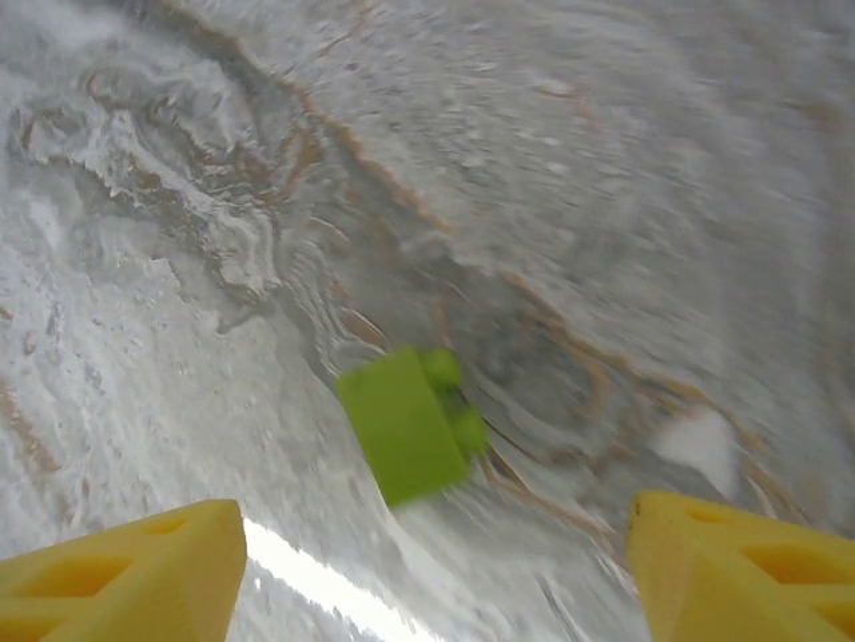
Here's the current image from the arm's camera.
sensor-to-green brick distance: 11.2 centimetres
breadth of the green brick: 2.6 centimetres
